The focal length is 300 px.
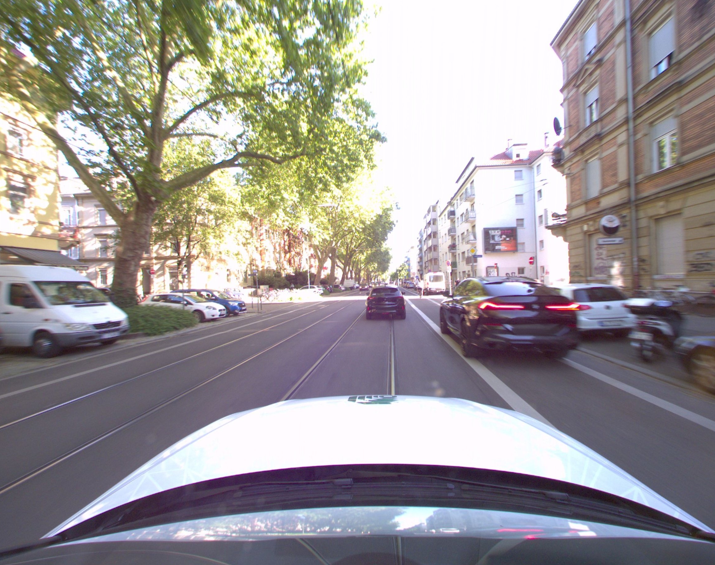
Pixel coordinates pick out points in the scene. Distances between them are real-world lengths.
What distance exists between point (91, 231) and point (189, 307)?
1203 inches

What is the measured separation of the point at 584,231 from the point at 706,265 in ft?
20.7

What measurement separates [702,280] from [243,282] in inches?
1775

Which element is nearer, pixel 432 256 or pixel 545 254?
pixel 545 254

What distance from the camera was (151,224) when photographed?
12864 millimetres

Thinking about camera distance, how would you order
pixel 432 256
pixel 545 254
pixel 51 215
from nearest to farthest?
pixel 51 215, pixel 545 254, pixel 432 256

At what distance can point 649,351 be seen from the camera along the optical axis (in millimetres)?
5491

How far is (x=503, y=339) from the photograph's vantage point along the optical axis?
489 cm

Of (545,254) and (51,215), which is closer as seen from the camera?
(51,215)

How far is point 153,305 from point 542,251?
112ft

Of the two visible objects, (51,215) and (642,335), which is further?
(51,215)

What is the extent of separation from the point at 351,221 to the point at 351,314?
27.3 m

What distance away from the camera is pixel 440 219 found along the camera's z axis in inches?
2415

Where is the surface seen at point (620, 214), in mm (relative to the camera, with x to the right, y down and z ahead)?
(11736, -3008, 12893)

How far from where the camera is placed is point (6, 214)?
17.7 meters

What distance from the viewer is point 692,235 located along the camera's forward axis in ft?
33.1

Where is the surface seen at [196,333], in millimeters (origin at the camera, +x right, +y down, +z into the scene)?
(-6157, 1939, 11757)

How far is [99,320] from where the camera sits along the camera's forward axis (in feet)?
28.7

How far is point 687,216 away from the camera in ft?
33.7

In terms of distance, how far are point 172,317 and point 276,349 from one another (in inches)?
315

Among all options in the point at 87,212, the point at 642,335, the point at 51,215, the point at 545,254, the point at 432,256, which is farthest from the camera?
the point at 432,256

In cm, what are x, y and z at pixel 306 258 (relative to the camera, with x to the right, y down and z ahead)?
(-1335, -622, 7987)

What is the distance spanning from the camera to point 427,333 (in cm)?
893
